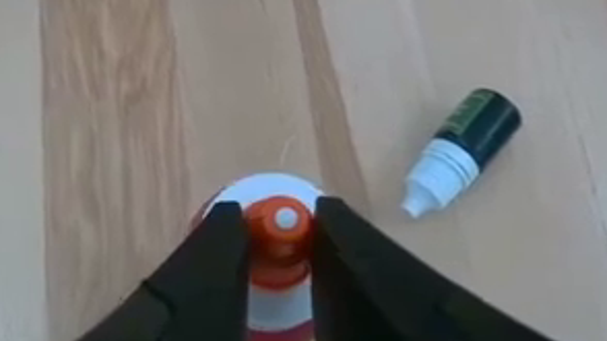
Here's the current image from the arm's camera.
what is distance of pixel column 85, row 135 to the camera It's about 8.4 inches away.
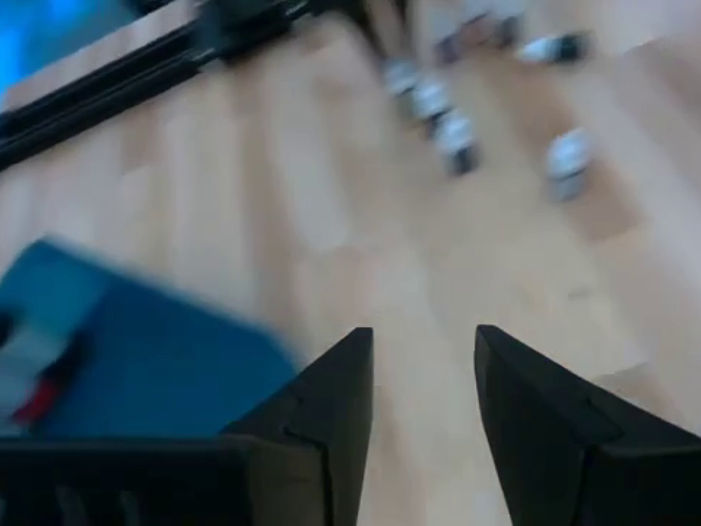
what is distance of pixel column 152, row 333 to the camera It's about 14.4 inches away.
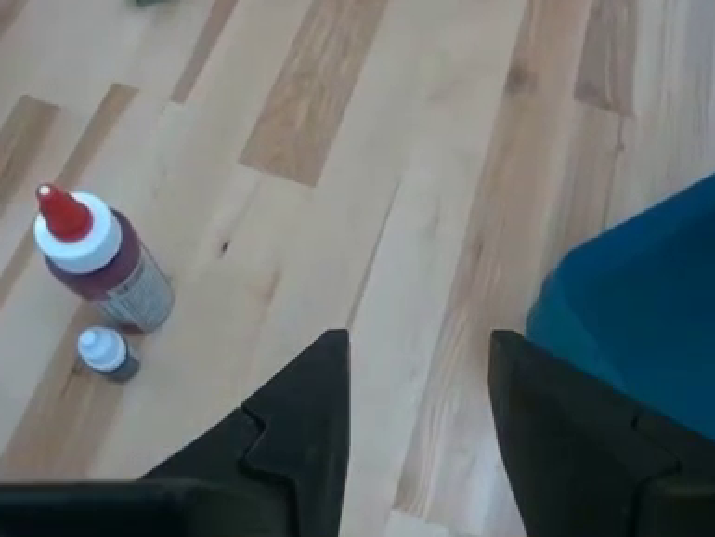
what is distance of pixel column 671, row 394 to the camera It's about 12.3 inches away.
